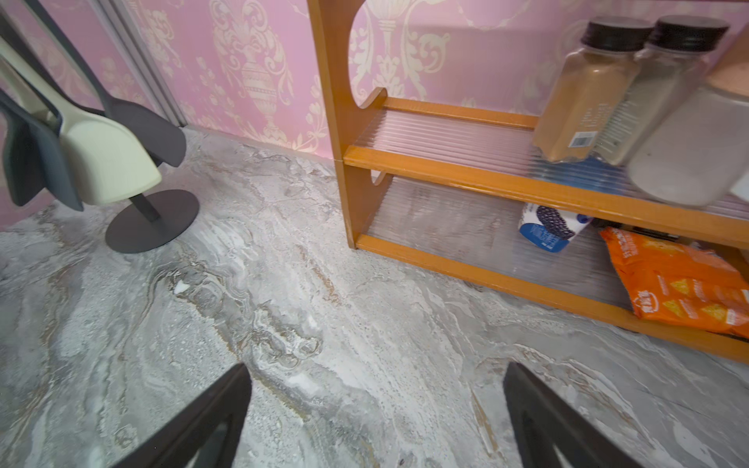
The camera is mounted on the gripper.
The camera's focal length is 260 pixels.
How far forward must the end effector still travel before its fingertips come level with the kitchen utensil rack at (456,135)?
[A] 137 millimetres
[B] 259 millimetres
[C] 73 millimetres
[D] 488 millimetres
B
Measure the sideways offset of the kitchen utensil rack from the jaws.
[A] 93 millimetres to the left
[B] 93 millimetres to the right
B
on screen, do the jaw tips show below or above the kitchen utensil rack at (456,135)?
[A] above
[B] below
B
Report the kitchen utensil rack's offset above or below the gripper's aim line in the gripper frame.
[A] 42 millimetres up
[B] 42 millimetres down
A
